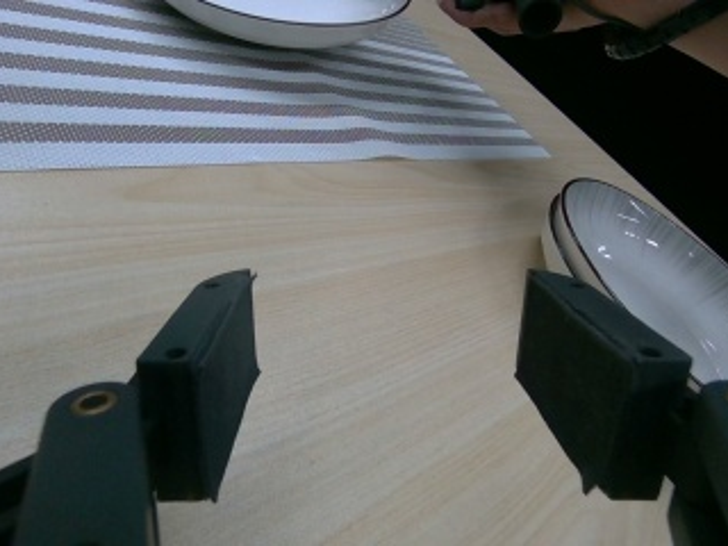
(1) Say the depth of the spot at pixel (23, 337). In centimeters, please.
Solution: 12.9
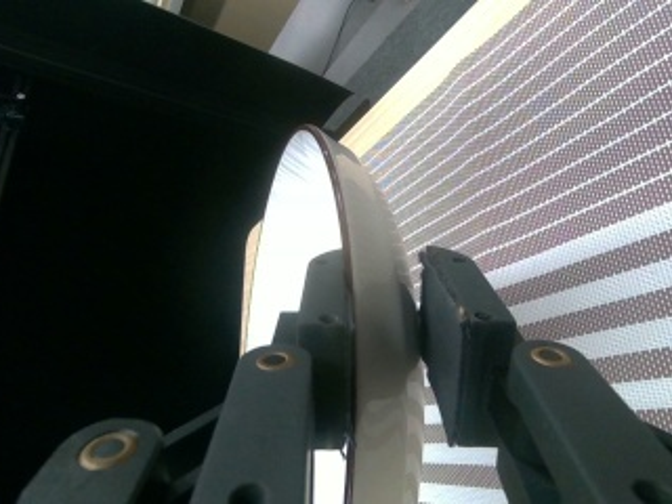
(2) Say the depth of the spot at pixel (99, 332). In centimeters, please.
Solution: 123.3
